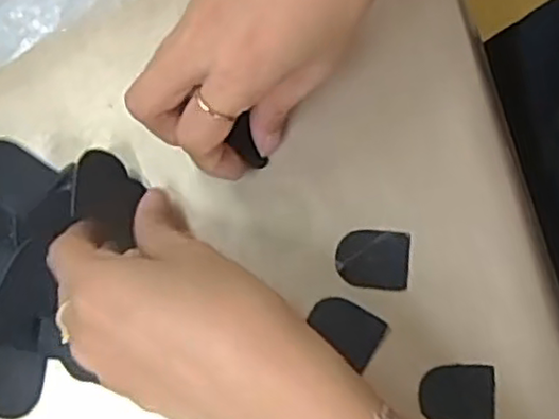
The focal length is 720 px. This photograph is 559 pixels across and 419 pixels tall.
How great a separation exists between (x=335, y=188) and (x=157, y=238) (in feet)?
0.30

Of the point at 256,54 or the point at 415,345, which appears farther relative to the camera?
the point at 415,345

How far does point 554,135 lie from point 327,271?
18.5cm

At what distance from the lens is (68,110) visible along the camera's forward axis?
14.30 inches

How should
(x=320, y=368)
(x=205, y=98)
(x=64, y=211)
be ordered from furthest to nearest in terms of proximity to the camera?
(x=64, y=211)
(x=205, y=98)
(x=320, y=368)

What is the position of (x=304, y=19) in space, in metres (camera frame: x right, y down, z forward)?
(0.010, -0.077, 0.287)

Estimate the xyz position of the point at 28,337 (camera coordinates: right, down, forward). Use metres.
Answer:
(-0.112, 0.056, 0.333)

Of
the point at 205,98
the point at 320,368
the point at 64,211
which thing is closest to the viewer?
the point at 320,368

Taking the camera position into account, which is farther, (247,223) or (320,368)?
(247,223)

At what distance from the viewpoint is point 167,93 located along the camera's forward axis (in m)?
0.30

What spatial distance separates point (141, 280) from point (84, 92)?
0.429ft

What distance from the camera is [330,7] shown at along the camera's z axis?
288 millimetres

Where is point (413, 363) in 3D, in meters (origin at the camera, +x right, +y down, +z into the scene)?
(0.062, 0.071, 0.338)

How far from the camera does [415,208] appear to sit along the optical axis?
1.136ft

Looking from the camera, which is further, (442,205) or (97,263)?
(442,205)

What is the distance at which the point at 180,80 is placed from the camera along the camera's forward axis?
301 mm

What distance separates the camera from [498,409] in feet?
1.10

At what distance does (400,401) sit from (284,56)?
0.17 m

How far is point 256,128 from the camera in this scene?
13.30 inches

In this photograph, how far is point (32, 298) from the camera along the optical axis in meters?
0.33

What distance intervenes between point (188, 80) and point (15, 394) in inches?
6.52

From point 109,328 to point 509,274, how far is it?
18.3 centimetres

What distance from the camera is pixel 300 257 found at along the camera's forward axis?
0.35m
